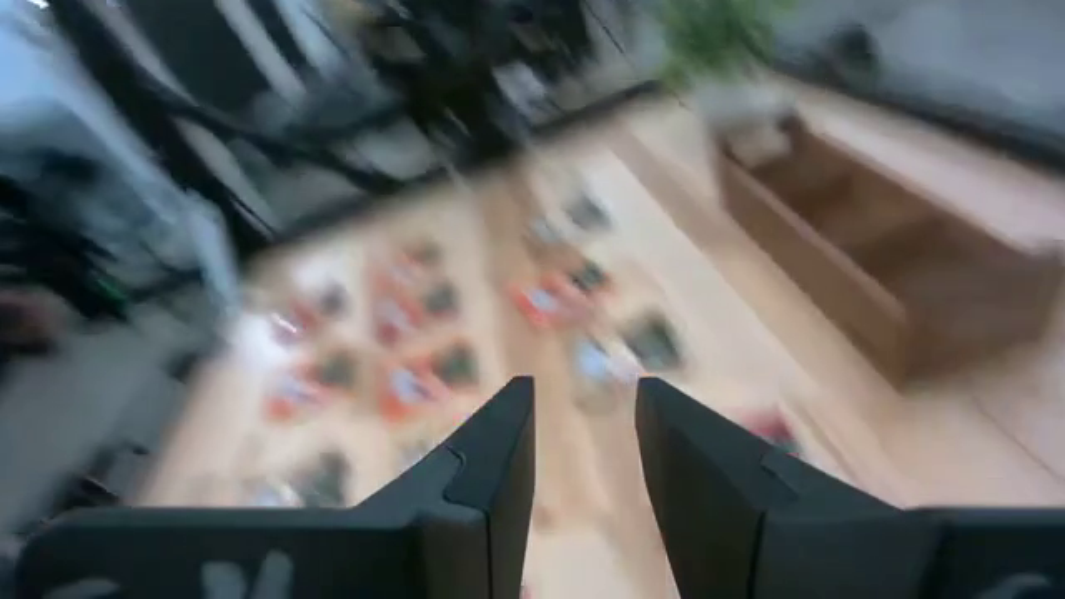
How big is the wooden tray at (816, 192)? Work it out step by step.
Real size ~ 21.7 cm
Edges: (724, 189), (1024, 340)
Size in pixels = sqrt((1024 - 724)**2 + (340 - 189)**2) = 336 px
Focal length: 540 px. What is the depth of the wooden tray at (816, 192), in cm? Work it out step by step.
Distance from the camera = focal length * real size / size in pixels = 540 * 21.7 / 336 = 34.9 cm
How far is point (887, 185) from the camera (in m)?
0.343
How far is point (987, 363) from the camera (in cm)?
27.5
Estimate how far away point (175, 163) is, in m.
0.665
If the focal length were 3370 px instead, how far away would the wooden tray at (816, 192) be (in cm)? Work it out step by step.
Distance from the camera = focal length * real size / size in pixels = 3370 * 21.7 / 336 = 217.6 cm
